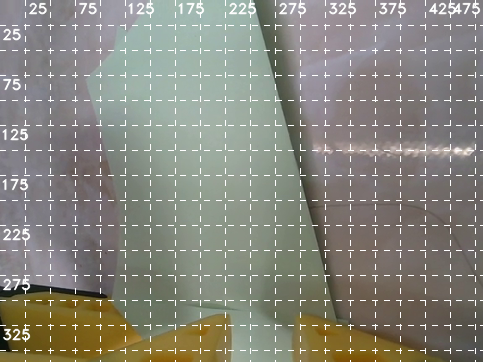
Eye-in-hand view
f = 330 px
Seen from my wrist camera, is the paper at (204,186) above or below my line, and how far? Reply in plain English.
Nudge it 0.031 meters up.
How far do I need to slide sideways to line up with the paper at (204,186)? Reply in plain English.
0.019 meters to the left or so.
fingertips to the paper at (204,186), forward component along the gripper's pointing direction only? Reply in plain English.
Approx. 0.031 meters.
